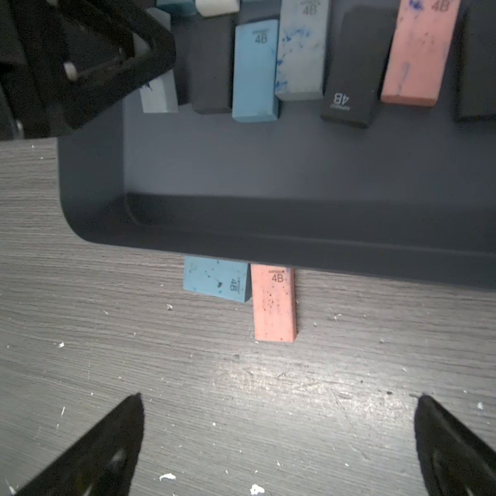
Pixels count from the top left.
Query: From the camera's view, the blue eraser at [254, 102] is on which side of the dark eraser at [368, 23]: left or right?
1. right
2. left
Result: 2. left
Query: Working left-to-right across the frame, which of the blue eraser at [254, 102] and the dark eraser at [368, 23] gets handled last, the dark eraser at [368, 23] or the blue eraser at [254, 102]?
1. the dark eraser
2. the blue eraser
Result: 1. the dark eraser
